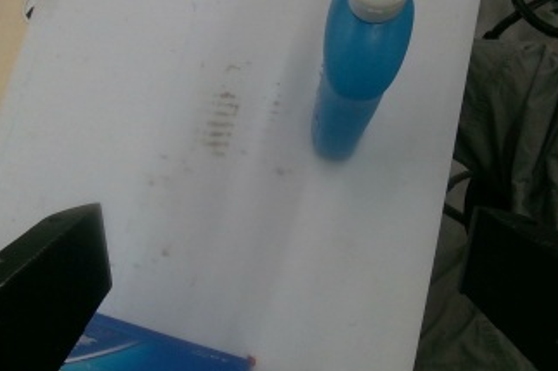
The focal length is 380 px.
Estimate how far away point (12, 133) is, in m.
0.432
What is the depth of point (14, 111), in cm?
43.6
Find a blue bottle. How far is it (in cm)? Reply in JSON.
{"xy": [368, 21], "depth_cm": 21.5}
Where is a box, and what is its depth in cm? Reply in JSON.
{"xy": [133, 370], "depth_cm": 24.6}
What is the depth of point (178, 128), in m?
0.409
